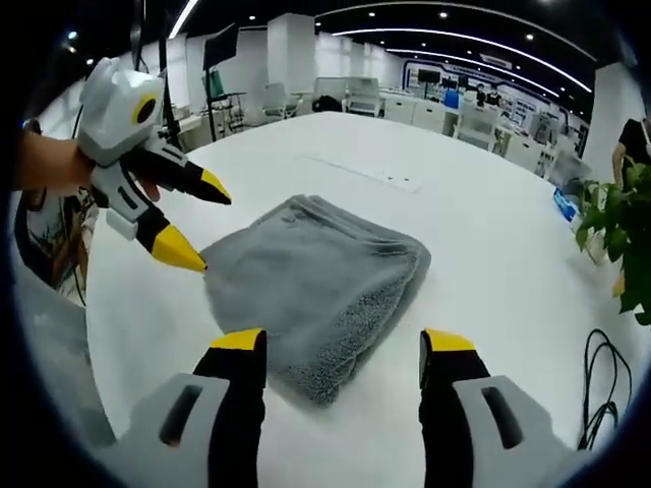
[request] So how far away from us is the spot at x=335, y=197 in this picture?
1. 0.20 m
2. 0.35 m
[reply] 2. 0.35 m
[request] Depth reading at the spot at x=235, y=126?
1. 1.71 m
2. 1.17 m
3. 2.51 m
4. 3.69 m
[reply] 3. 2.51 m
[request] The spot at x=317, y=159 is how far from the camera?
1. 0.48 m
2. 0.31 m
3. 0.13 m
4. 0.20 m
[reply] 1. 0.48 m
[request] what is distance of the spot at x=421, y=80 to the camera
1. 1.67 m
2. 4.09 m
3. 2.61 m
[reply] 2. 4.09 m
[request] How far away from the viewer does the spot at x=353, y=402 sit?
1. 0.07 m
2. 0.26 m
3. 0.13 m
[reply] 3. 0.13 m
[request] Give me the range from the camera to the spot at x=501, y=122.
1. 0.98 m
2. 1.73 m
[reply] 2. 1.73 m
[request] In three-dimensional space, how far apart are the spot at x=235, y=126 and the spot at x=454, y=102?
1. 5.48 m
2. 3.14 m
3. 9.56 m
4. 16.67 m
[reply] 2. 3.14 m
